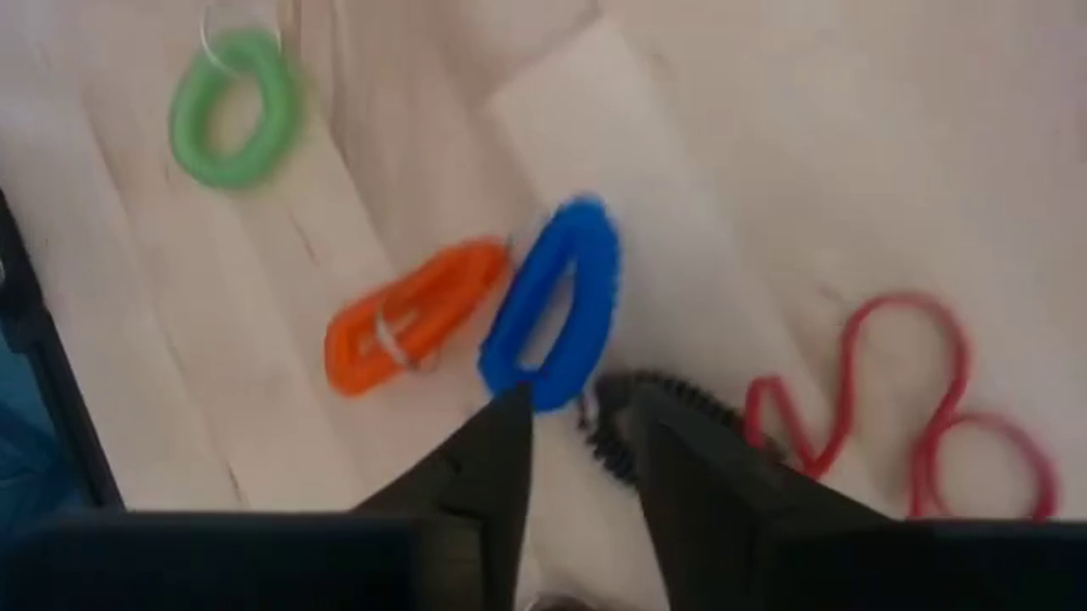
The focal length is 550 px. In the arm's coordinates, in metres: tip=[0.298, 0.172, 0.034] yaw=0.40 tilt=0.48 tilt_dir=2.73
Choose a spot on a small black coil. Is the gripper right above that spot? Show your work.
Small black coil: pixel (612, 448)
Where the gripper would land: (633, 375)
Gap right in the picture ≈ -0.004 m
Gap up in the picture ≈ -0.020 m
Picture right, in the arm's axes = (cos(yaw), sin(yaw)) = (cos(0.40), sin(0.40)) = (0.921, 0.389)
Picture up, in the arm's axes = (-sin(yaw), cos(yaw)) = (-0.389, 0.921)
Move = gap right · picture right + gap up · picture up = -0.004 · (0.921, 0.389) + (-0.020) · (-0.389, 0.921) = (0.004, -0.020) m
New position = tip + move = (0.298, 0.172) + (0.004, -0.020) = (0.302, 0.152) m
Distance to move = √(0.004² + (-0.020)²) = 0.02040 m
Lined up (within 0.02 m)? 0.02040 ≥ 0.02, so no
